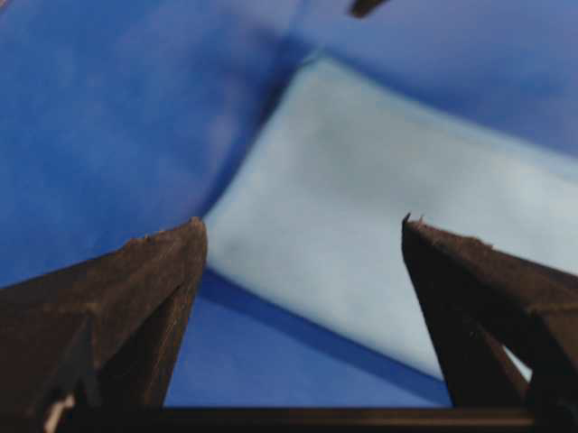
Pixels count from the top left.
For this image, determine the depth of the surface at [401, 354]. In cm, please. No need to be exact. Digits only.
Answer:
26
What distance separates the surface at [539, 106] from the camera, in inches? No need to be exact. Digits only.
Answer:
14
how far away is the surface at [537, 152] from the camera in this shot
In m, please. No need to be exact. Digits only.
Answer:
0.32
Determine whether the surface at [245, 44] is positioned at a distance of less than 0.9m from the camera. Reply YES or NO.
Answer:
YES
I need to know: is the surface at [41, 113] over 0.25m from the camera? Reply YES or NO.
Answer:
YES
